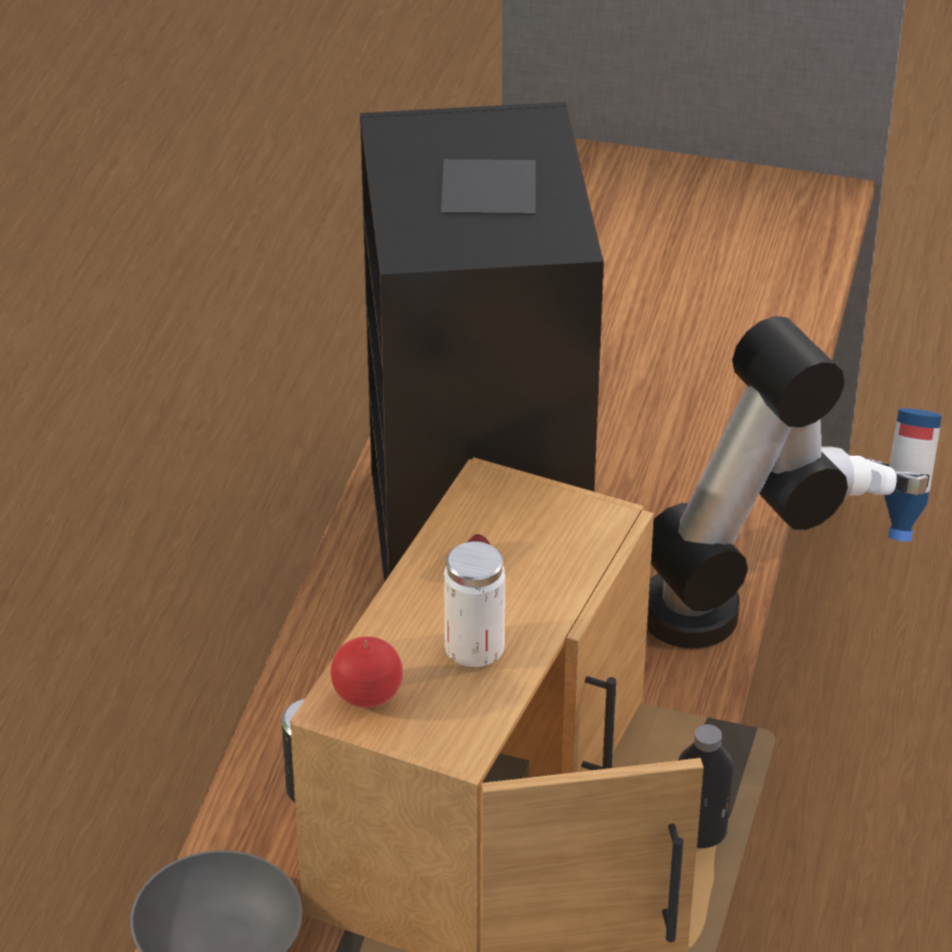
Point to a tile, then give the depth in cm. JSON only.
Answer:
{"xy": [488, 187], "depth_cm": 303.2}

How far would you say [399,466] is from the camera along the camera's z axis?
10.133 feet

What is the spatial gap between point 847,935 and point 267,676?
3.316 feet

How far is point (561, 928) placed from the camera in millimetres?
2832

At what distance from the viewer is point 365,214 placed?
3235 millimetres

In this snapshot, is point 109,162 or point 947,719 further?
point 109,162

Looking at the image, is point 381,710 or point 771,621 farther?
point 771,621

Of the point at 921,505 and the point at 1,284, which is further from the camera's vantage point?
the point at 1,284

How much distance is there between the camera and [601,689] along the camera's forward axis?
2992mm

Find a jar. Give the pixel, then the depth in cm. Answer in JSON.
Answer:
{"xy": [474, 604], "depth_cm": 274.2}

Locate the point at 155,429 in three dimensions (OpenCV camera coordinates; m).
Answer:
(-0.556, -0.080, 4.574)

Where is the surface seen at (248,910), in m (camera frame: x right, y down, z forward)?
(-0.253, 0.485, 2.942)

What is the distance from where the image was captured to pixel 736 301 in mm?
3812

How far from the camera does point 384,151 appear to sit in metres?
3.09

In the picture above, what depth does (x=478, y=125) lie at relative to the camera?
3.13 m

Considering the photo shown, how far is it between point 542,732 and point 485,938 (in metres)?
0.38

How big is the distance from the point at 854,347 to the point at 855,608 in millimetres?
421

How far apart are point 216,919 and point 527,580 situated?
1.684 ft

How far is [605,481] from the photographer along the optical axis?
3508 millimetres
